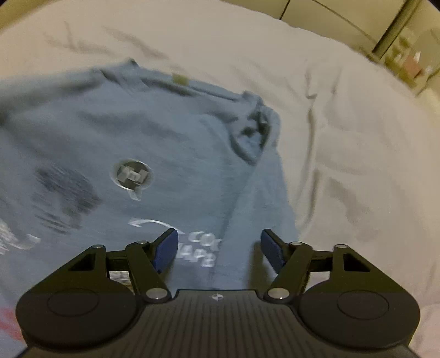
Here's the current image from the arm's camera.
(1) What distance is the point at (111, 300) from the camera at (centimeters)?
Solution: 4.8
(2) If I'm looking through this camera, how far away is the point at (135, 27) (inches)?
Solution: 12.9
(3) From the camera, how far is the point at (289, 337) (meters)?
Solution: 0.038
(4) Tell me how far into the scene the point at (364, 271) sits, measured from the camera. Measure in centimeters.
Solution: 6.2
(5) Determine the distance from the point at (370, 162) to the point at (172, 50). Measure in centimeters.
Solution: 41.4
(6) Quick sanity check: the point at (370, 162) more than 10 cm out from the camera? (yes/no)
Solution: Yes.
